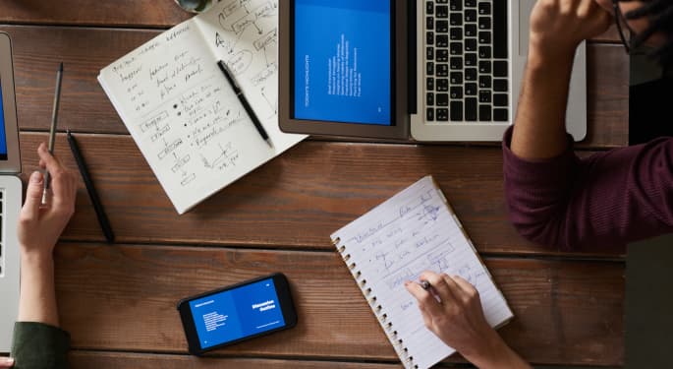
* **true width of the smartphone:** 6.9 cm.
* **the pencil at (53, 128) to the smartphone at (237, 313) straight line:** 32.2 cm.
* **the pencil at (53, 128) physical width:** 0.7 cm.
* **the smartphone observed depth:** 120.0 cm.
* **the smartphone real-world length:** 13.7 cm.
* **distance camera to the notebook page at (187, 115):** 121.1 cm.
